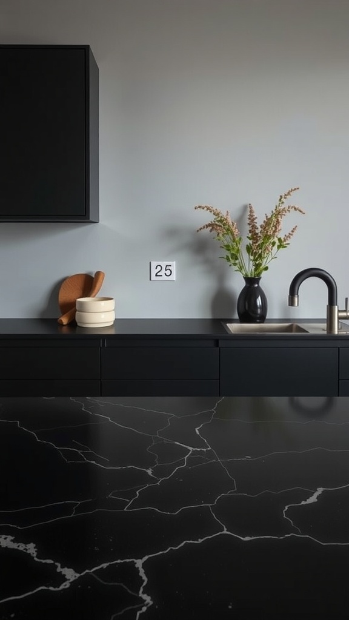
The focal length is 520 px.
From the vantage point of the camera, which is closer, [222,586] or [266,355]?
[222,586]

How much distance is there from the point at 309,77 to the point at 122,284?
1504 millimetres

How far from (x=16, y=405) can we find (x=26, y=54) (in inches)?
75.0

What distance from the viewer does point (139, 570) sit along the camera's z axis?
22.9 inches

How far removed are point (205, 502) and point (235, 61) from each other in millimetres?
2618

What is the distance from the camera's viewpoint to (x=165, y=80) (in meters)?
2.80

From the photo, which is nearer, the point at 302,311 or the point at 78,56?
the point at 78,56

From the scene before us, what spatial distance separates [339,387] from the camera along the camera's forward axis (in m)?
2.33

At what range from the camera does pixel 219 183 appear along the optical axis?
284cm

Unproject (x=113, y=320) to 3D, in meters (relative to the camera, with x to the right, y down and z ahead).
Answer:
(-0.31, 0.05, 2.63)

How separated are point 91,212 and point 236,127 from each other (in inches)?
36.6

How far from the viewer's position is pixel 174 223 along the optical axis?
286 cm

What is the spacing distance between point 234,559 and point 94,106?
250 centimetres

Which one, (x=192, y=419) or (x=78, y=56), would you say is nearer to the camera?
(x=192, y=419)

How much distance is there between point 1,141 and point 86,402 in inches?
67.4

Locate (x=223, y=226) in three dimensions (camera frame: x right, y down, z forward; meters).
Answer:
(0.25, -0.43, 2.69)

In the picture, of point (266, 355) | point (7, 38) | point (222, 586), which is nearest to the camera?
point (222, 586)

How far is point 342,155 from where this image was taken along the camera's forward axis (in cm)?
283

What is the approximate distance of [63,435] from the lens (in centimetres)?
100

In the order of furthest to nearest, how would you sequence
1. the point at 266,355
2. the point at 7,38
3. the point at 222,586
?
the point at 7,38
the point at 266,355
the point at 222,586

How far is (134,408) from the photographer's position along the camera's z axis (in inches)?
47.1

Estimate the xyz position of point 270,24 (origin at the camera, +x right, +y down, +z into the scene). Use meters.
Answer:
(0.51, -1.52, 2.77)

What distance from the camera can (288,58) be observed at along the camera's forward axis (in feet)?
9.15
